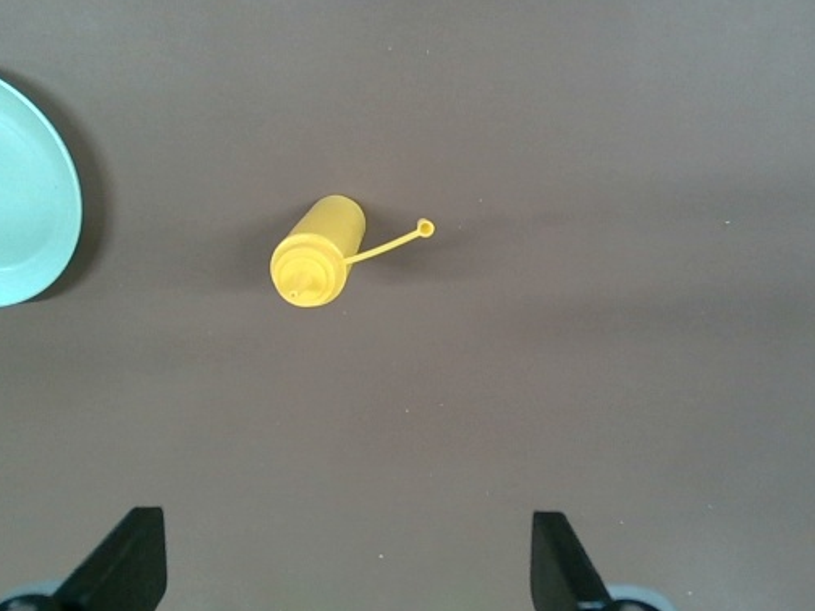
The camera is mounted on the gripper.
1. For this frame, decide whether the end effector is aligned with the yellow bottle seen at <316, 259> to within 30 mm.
No
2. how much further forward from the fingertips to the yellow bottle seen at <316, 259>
About 223 mm
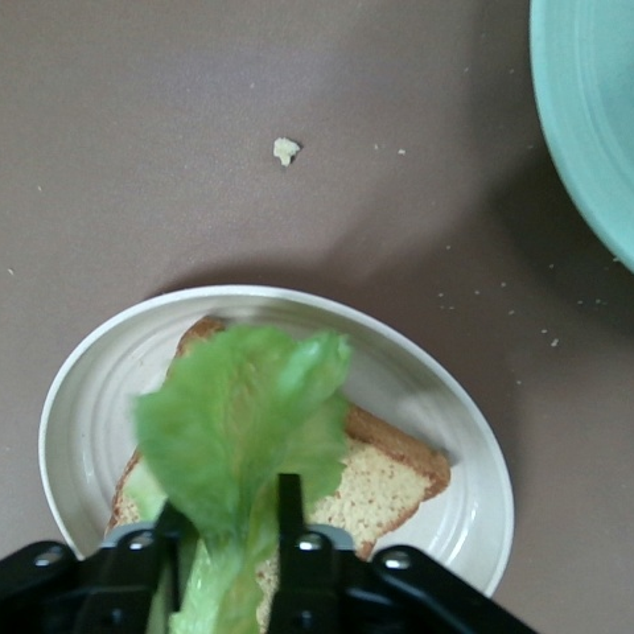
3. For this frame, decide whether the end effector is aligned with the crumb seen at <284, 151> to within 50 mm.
No
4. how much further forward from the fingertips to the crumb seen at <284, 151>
About 31 mm
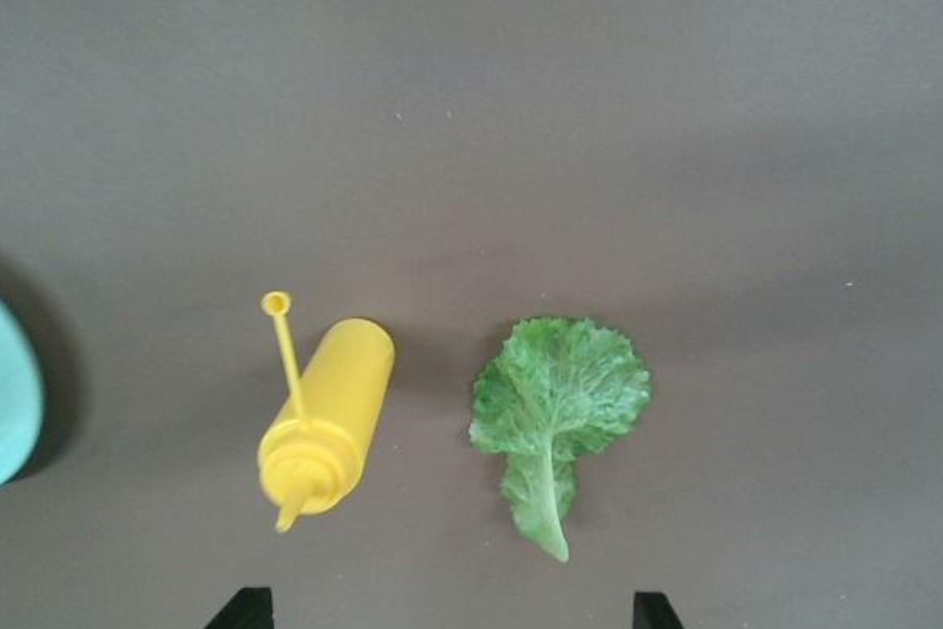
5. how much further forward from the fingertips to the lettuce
About 246 mm
